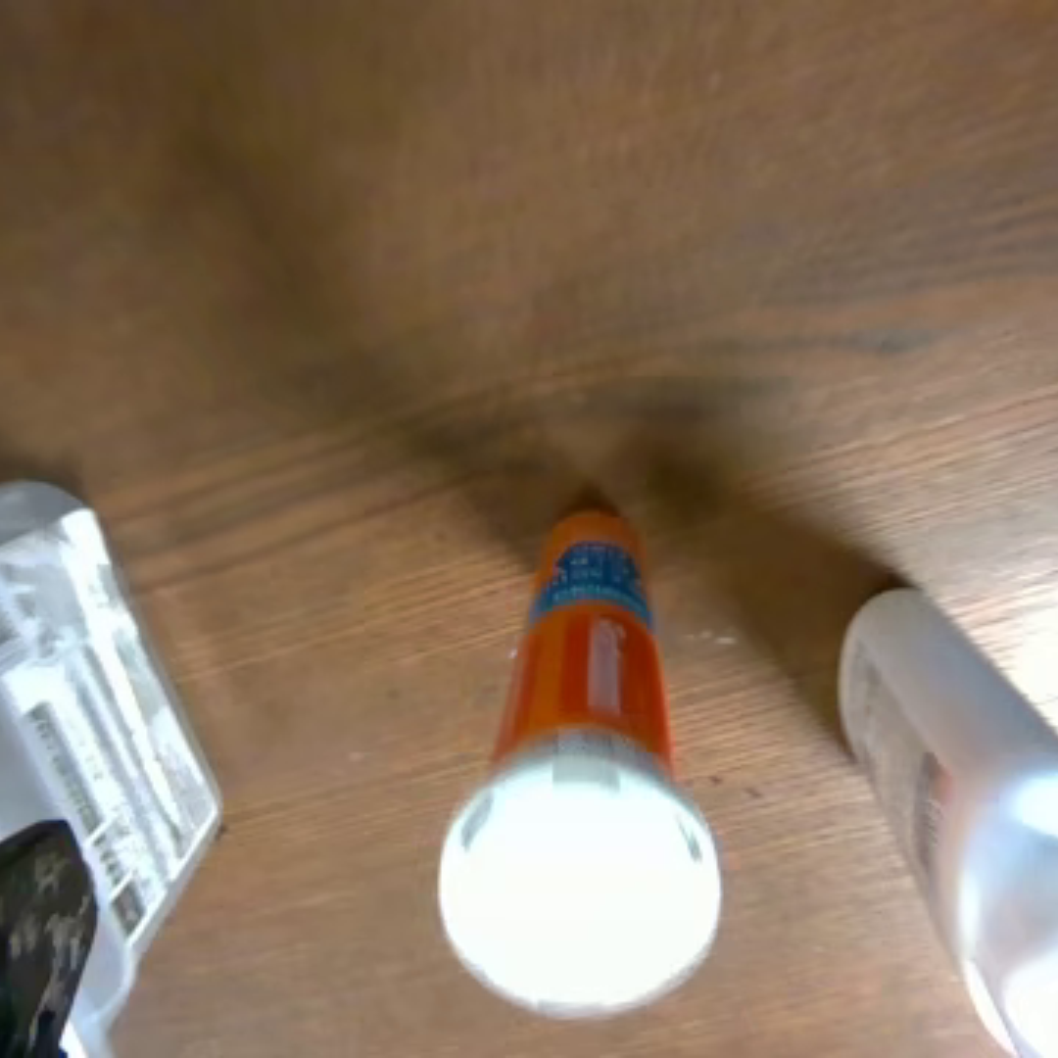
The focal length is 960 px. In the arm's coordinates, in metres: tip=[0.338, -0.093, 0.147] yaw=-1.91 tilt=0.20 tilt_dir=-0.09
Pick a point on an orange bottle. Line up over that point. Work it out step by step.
Orange bottle: pixel (583, 880)
Spot straight below the gripper: (570, 600)
Gap right in the picture ≈ 0.004 m
Gap up in the picture ≈ -0.021 m
Picture right, in the arm's axes = (cos(yaw), sin(yaw)) = (cos(-1.91), sin(-1.91)) = (-0.333, -0.943)
Picture up, in the arm's axes = (-sin(yaw), cos(yaw)) = (0.943, -0.333)
Move = gap right · picture right + gap up · picture up = 0.004 · (-0.333, -0.943) + (-0.021) · (0.943, -0.333) = (-0.021, 0.003) m
New position = tip + move = (0.338, -0.093) + (-0.021, 0.003) = (0.317, -0.090) m
Distance to move = √((-0.021)² + 0.003²) = 0.021 m
Already lined up (within 0.02 m)? 0.021 ≥ 0.02, so no
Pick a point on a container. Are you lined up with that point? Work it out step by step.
Container: pixel (985, 789)
Spot straight below the gripper: (570, 600)
Gap right in the picture ≈ 0.071 m
Gap up in the picture ≈ -0.024 m
Picture right, in the arm's axes = (cos(yaw), sin(yaw)) = (cos(-1.91), sin(-1.91)) = (-0.333, -0.943)
Picture up, in the arm's axes = (-sin(yaw), cos(yaw)) = (0.943, -0.333)
Move = gap right · picture right + gap up · picture up = 0.071 · (-0.333, -0.943) + (-0.024) · (0.943, -0.333) = (-0.046, -0.059) m
New position = tip + move = (0.338, -0.093) + (-0.046, -0.059) = (0.292, -0.152) m
Distance to move = √((-0.046)² + (-0.059)²) = 0.075 m
Lined up (within 0.02 m)? 0.075 ≥ 0.02, so no
